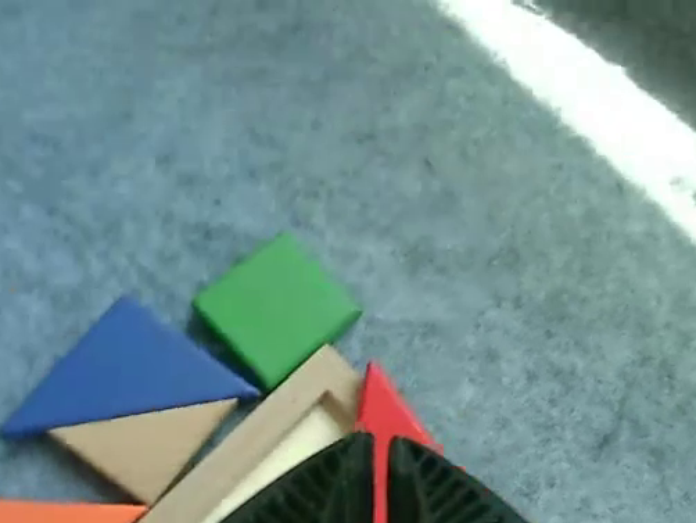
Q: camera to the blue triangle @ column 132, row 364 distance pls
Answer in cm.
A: 16.9 centimeters
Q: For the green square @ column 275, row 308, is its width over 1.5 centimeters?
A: Yes
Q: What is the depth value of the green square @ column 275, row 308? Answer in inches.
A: 7.0 inches
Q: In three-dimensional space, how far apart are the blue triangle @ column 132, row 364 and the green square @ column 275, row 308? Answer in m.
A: 0.040 meters
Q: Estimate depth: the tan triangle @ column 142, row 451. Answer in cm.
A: 16.3 centimeters
